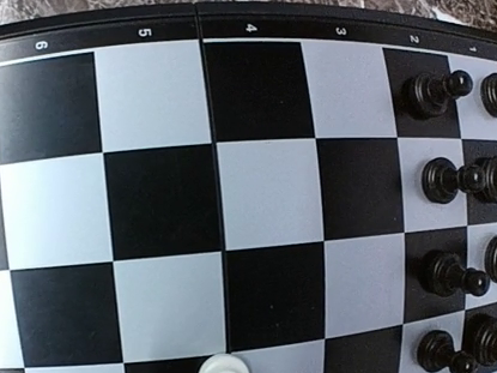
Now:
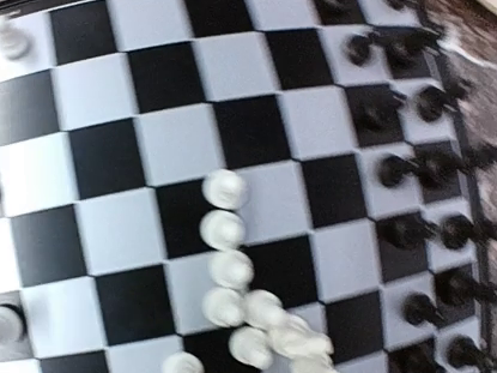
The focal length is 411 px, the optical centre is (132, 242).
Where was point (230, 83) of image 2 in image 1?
[255, 220]
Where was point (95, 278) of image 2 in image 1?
out of view
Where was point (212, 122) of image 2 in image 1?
[220, 280]
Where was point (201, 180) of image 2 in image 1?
[192, 358]
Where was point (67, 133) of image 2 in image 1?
[14, 273]
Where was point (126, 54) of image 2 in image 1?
[107, 157]
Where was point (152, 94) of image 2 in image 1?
[140, 228]
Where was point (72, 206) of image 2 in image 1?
[18, 370]
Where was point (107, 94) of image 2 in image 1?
[73, 220]
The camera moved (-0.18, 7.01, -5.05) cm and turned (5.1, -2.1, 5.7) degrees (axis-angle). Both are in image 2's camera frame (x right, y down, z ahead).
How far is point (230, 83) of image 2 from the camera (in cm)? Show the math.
In image 1: (255, 220)
Lens distortion: too large to triangulate
Depth ≈ 16.8 cm
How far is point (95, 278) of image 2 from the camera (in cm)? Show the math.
In image 1: out of view, so can't triangulate
Depth ≈ 17.1 cm
